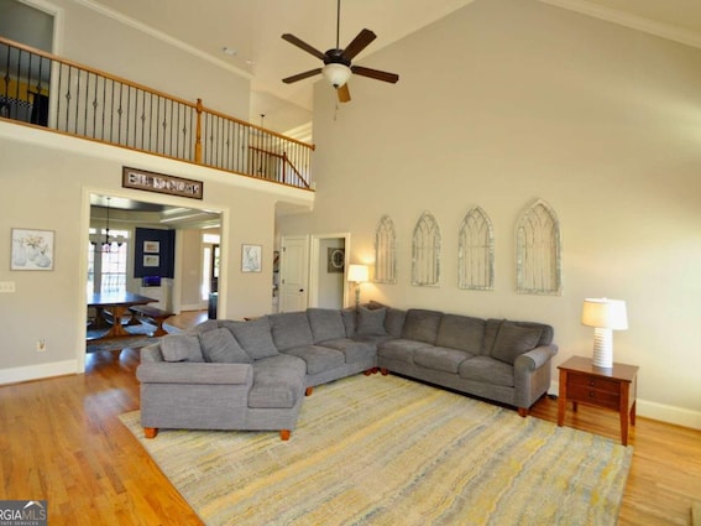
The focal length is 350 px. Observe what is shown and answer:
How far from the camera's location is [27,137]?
4.12m

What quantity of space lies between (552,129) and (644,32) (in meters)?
1.15

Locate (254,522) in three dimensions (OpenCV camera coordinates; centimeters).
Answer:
(-53, 144, 196)

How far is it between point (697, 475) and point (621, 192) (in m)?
2.55

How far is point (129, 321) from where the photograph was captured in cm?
781

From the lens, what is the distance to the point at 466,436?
2968mm

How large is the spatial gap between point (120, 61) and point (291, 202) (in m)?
3.40

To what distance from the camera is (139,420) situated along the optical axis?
127 inches

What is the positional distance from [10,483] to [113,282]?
8549 millimetres

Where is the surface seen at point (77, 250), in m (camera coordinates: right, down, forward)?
(-3.38, -0.15, 4.49)

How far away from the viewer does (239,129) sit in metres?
6.99

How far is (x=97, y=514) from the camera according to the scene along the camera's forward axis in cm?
204

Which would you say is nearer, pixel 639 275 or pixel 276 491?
pixel 276 491

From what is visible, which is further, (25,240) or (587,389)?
(25,240)

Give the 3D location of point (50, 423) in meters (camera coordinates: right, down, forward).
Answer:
(-2.59, 1.39, 3.14)

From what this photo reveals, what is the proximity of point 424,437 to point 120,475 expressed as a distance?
223cm

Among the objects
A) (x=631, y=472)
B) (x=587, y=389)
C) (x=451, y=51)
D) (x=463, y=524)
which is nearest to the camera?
(x=463, y=524)

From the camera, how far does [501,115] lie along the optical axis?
14.6 ft

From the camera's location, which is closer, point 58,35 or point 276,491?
point 276,491

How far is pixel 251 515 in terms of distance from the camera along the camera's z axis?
79.3 inches

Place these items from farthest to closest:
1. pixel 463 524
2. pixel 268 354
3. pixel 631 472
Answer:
pixel 268 354
pixel 631 472
pixel 463 524

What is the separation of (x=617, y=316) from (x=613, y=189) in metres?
1.41

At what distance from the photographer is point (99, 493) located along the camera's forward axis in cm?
222
